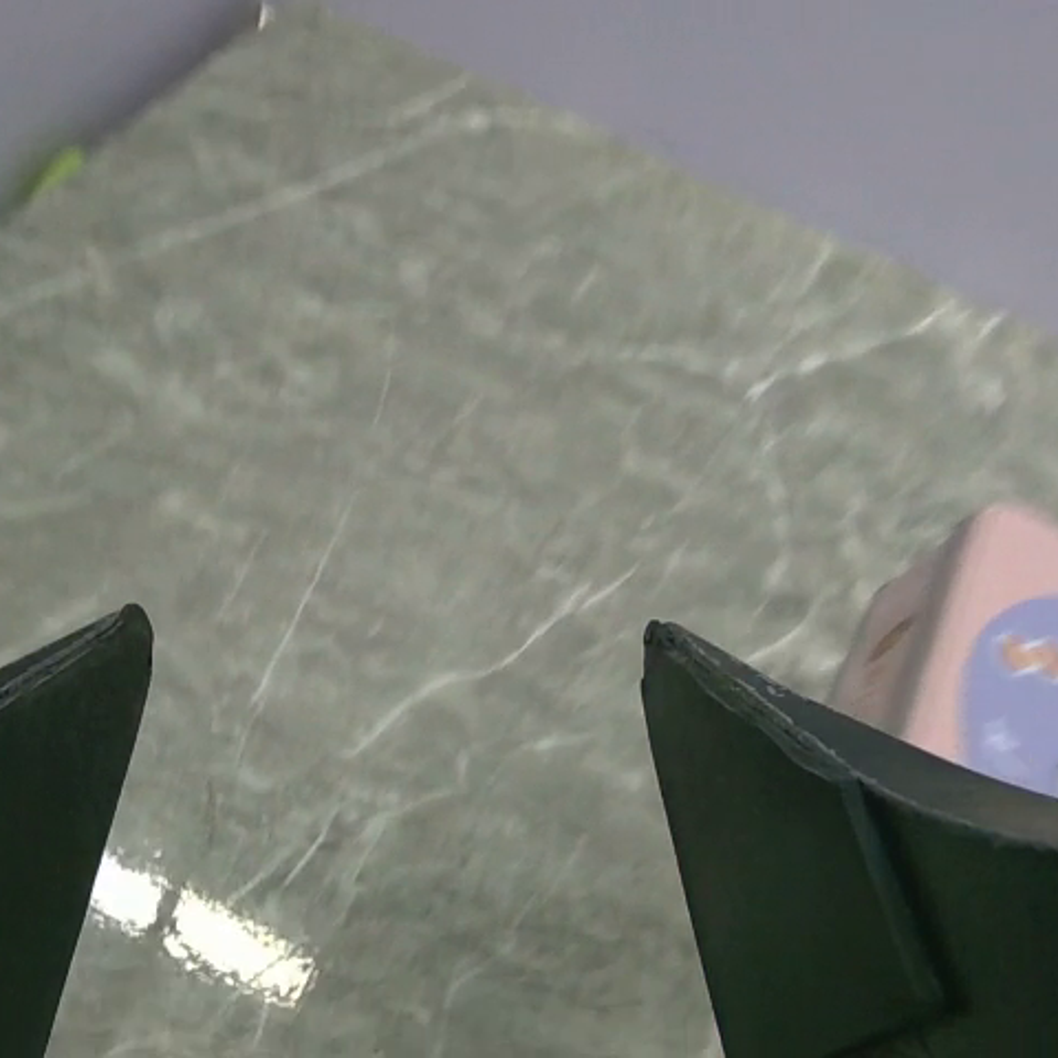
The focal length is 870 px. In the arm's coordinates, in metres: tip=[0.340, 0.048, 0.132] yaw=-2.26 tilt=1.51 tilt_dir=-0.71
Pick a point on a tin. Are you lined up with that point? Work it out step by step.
Tin: pixel (1015, 664)
Where the gripper would land, going straight down: (307, 840)
Gap right in the image ≈ 0.204 m
Gap up in the image ≈ 0.050 m
Image right, in the arm's axes = (cos(yaw), sin(yaw)) = (cos(-2.26), sin(-2.26)) = (-0.636, -0.772)
Image up, in the arm's axes = (-sin(yaw), cos(yaw)) = (0.772, -0.636)
Move = gap right × image right + gap up × image up = 0.204 × (-0.636, -0.772) + 0.050 × (0.772, -0.636) = (-0.091, -0.189) m
Target = tip + move = (0.340, 0.048) + (-0.091, -0.189) = (0.249, -0.141) m
Length of the move = √((-0.091)² + (-0.189)²) = 0.210 m
Lined up (within 0.02 m)? 0.210 ≥ 0.02, so no
